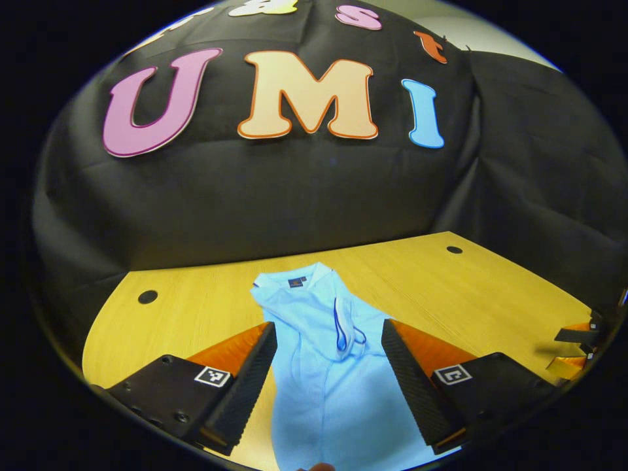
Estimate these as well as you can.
Give me the range from the camera to the collar. Round it.
=> ~17 inches
What's the distance to the spot at pixel (325,97) from the camera position? Round it.
=> ~16 inches
Could you estimate how far the shirt at (330,366) is from the camera? Round it.
=> ~8 inches
